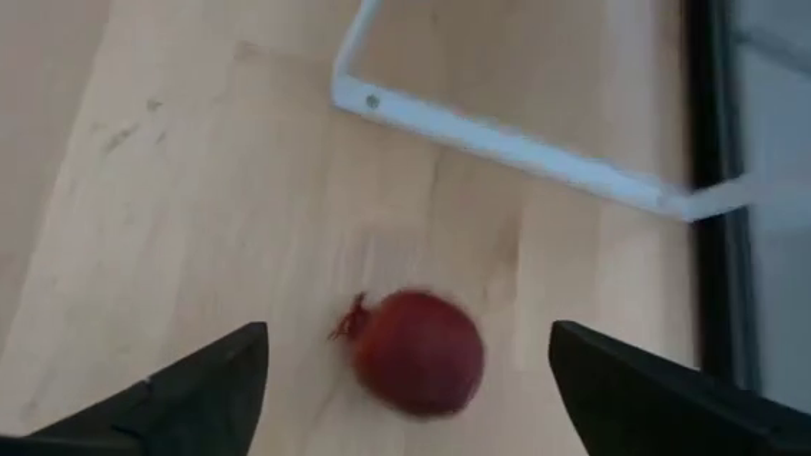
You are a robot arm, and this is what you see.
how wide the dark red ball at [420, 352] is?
The dark red ball at [420, 352] measures 0.038 metres across.
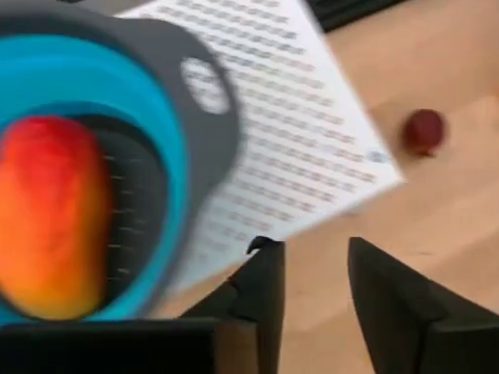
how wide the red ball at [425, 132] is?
The red ball at [425, 132] measures 0.046 metres across.
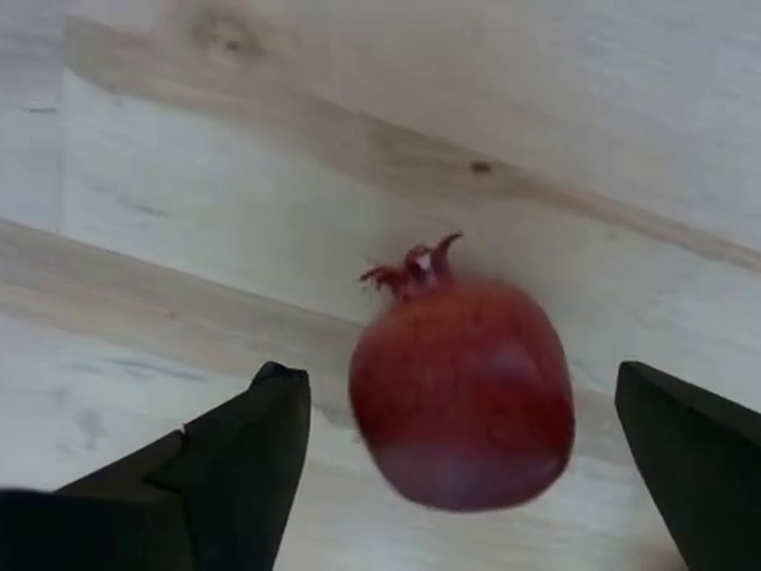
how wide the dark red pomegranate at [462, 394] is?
The dark red pomegranate at [462, 394] measures 0.045 metres across.
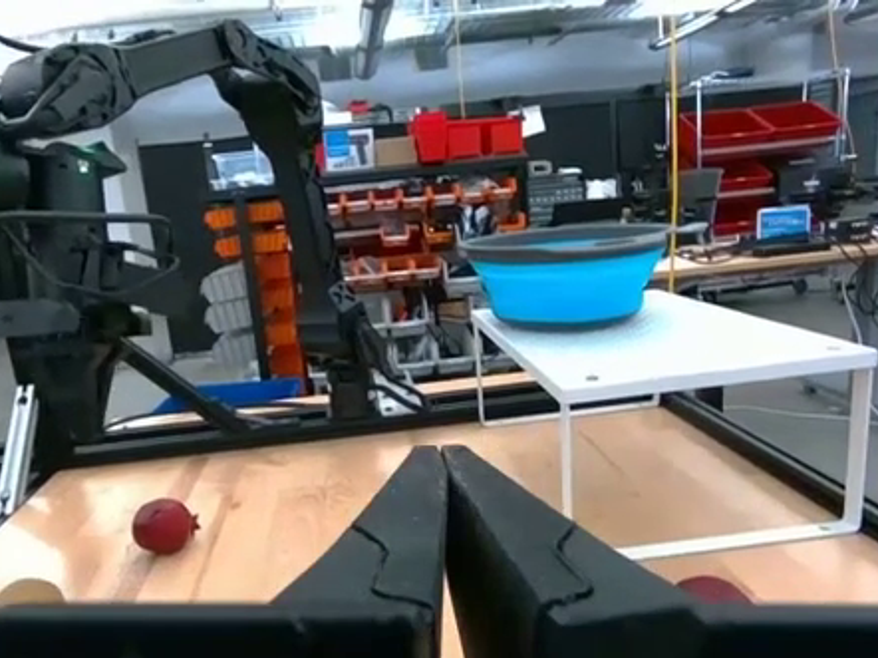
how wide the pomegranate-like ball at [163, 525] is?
The pomegranate-like ball at [163, 525] measures 0.048 metres across.
